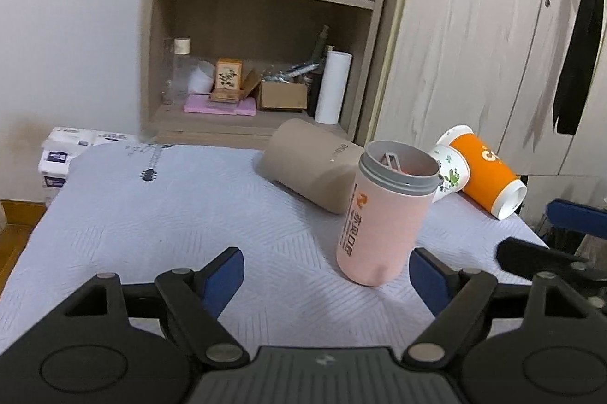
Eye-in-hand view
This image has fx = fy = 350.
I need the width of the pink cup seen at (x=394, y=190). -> roughly 5.6 centimetres
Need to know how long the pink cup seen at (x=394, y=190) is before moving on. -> roughly 12.0 centimetres
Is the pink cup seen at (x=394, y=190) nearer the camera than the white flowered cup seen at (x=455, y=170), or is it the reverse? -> the pink cup
